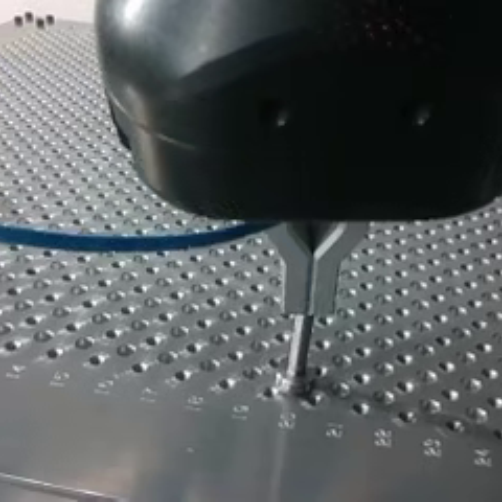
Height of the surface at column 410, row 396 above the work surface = 0.000 m
